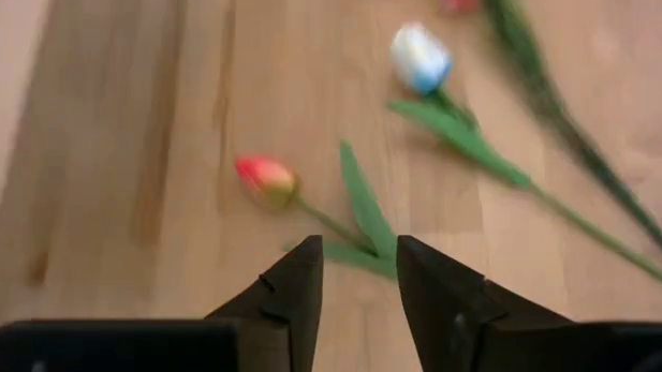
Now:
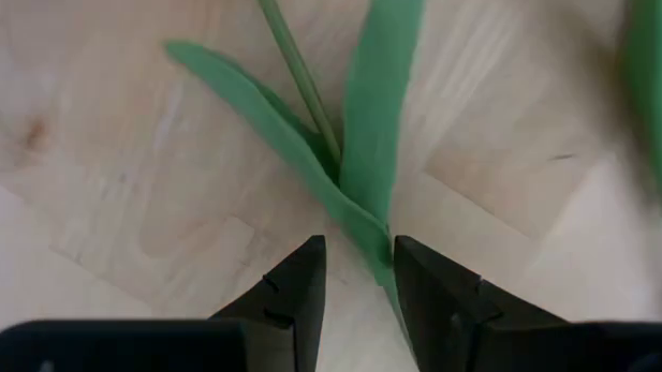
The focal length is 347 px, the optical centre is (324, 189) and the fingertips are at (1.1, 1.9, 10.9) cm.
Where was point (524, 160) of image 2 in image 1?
[448, 203]
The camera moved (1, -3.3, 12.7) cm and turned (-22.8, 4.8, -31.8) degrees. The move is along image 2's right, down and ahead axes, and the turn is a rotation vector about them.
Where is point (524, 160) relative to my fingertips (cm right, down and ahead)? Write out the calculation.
Same point in image 1: (448, 203)
Lens distortion: small
With the camera's turn undone = (448, 203) rotated by (22.8, -4.8, 31.8) degrees = (432, 126)
Disparity in x = 432 - 524 = -92 px
Pixels from centre = 432 - 324 = 108 px
Depth = (focal length * move right - pixels from centre * move ahead) / disparity = (347 * 1 - 108 * 12.7) / (-92) = (347 - 1371.6) / (-92) = -1024.6 / (-92) = 11.1 cm
Right of the camera = (x - centre x) * depth / focal length = (524 - 324) * 11.1 / 347 = 6.4 cm
Down from the camera = (y - centre y) * depth / focal length = (160 - 189) * 11.1 / 347 = -0.9 cm
Offset = (right, down, depth) - fingertips = (6.4, -0.9, 11.1) - (1.1, 1.9, 10.9) = (5.3, -2.8, 0.2) cm
If I closed now, would that point be between the fingertips? no
